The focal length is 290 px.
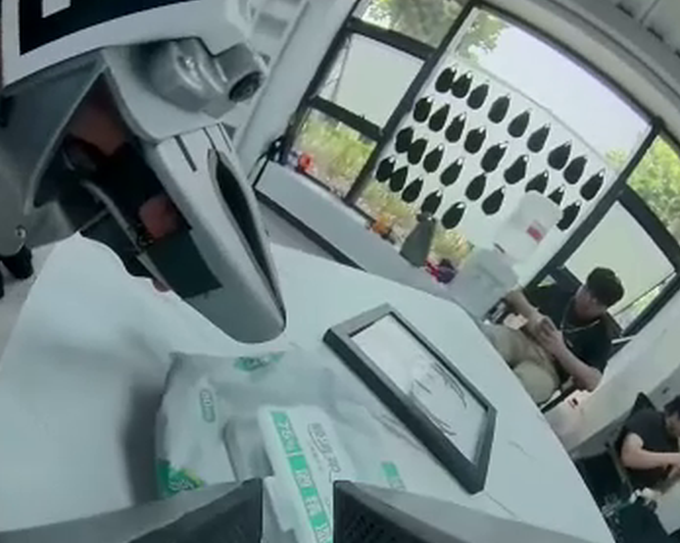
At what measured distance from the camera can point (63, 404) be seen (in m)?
0.10

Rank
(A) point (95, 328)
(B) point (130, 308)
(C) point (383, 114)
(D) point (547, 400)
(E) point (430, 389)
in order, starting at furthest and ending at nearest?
(C) point (383, 114) > (D) point (547, 400) > (E) point (430, 389) > (B) point (130, 308) > (A) point (95, 328)

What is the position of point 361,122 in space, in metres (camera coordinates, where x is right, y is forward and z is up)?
(0.214, 2.713, 1.379)

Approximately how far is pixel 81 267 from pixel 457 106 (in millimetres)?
2826

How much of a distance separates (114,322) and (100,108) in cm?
14.3

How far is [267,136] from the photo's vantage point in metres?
2.81

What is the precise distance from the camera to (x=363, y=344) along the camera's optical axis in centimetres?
30.0

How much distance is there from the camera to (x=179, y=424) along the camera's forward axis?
0.356 feet

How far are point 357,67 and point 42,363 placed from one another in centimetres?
323.7

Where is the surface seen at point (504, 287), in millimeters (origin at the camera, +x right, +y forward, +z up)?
(1101, 1893, -70)

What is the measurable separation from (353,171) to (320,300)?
268.6 centimetres

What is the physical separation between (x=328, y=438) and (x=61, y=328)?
0.18 meters

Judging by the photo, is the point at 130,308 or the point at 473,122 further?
the point at 473,122

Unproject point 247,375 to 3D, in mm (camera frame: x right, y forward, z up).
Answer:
(-52, 155, -58)

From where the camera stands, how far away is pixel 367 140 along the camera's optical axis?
8.921ft

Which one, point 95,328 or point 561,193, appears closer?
point 95,328

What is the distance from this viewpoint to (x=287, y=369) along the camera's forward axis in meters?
0.17

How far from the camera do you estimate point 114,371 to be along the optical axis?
0.14 m

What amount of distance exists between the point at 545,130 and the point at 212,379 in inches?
112.70

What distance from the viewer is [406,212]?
2685 mm

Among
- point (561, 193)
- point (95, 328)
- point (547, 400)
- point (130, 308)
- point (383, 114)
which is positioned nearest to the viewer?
point (95, 328)

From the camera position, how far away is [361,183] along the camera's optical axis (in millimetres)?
2797

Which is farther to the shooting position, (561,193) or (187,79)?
(561,193)
